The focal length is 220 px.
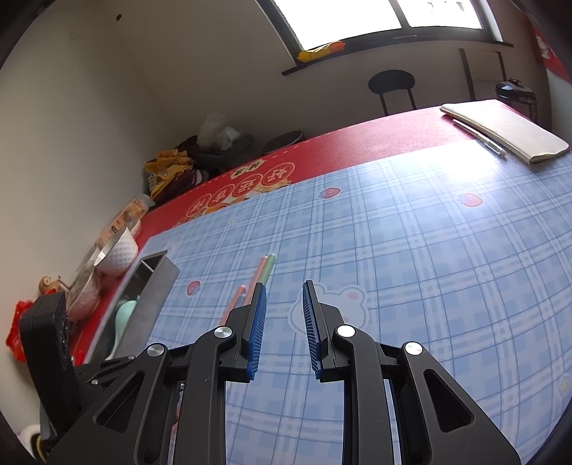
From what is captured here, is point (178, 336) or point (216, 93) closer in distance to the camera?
point (178, 336)

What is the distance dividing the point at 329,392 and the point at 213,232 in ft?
1.002

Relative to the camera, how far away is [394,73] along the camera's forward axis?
2.411 feet

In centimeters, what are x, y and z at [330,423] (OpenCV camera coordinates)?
(3.1, 12.0, 10.3)

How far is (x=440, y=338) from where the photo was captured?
10.8 centimetres

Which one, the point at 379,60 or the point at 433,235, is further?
the point at 379,60

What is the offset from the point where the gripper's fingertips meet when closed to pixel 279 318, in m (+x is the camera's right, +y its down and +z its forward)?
(-0.003, 0.034, 0.056)

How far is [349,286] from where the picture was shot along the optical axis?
177 millimetres

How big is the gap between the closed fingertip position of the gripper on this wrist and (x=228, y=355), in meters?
0.065

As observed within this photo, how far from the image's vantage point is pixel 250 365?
6.5 centimetres

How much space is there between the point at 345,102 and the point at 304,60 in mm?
312

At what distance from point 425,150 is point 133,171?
1.179 meters

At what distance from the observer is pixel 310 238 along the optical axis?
0.241m

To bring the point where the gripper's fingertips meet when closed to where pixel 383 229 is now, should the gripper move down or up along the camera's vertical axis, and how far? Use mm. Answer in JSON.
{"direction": "up", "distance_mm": 45}

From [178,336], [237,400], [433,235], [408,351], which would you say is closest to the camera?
[408,351]

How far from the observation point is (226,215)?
1.268ft

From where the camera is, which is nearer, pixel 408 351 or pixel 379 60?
pixel 408 351

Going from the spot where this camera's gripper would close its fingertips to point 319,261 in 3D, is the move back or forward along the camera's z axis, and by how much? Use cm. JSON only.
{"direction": "forward", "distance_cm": 8.4}

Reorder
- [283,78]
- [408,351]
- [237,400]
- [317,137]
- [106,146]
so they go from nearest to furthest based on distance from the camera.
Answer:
[408,351] < [237,400] < [317,137] < [106,146] < [283,78]

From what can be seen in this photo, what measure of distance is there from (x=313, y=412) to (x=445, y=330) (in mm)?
105

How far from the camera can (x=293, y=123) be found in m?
1.102

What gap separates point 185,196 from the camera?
63.9 centimetres

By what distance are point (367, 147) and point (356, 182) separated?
0.111 meters

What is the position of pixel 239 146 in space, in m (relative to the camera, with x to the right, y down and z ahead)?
(-0.217, -0.458, 1.037)

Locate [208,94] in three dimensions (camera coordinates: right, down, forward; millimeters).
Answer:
(-430, -831, 1037)

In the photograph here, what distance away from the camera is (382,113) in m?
0.956

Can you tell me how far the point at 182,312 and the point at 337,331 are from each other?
235 mm
